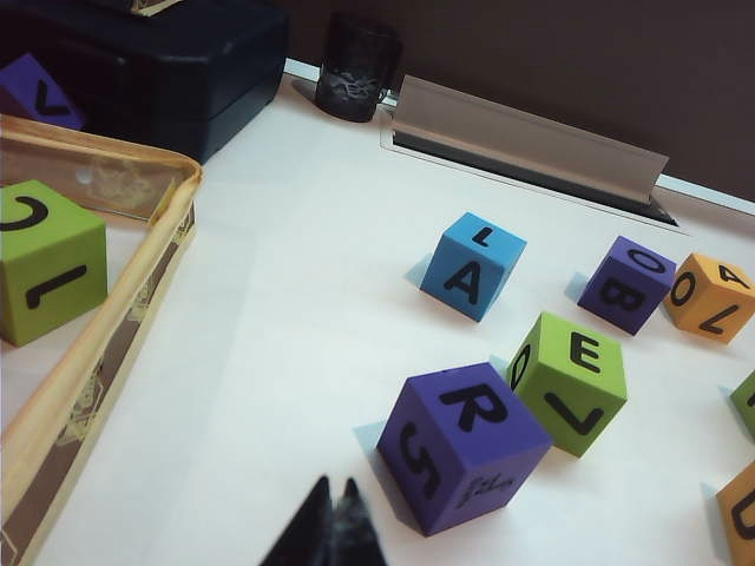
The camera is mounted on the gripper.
Prompt: Does the direction the gripper faces take it within 50mm of the block @ column 473, row 267? True or false?
Response: false

Prompt: How much distance separates the camera from the block @ column 473, row 267?
Response: 368mm

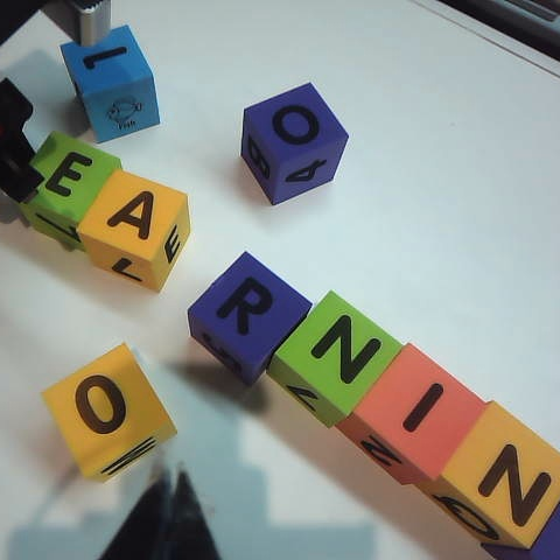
Prompt: How much distance separates the camera from the purple block @ column 294, row 139?
Response: 341mm

